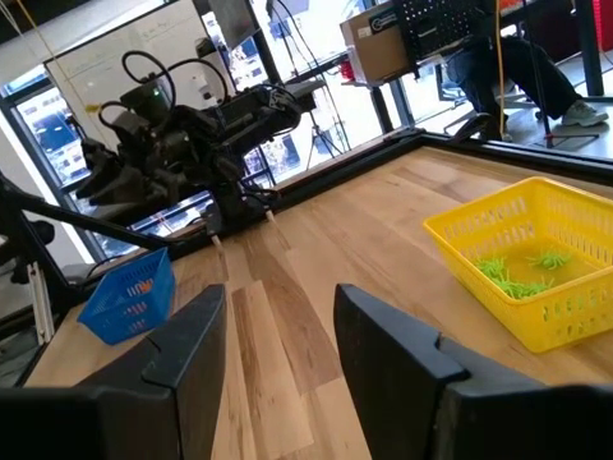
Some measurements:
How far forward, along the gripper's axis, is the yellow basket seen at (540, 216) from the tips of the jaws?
About 25.9cm, forward only.

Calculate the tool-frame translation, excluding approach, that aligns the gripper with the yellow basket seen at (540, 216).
Go 25.4cm right and 6.3cm down.

